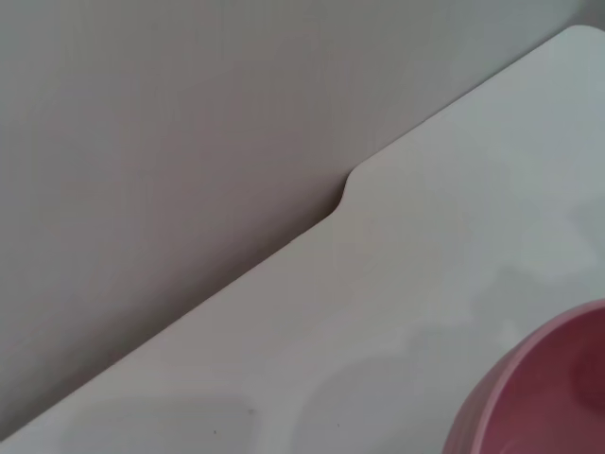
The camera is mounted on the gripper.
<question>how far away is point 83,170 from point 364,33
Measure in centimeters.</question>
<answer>Around 20.1 centimeters, point to point.</answer>
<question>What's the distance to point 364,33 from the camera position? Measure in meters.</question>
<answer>Approximately 0.376 meters.</answer>
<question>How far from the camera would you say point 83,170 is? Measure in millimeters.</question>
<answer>I'd say 281 millimeters.</answer>
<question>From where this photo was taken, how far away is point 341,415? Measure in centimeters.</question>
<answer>The camera is 34.3 centimeters from point 341,415.</answer>
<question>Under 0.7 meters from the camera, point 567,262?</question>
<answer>Yes</answer>
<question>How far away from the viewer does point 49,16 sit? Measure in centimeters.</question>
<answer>22.3 centimeters or so.</answer>
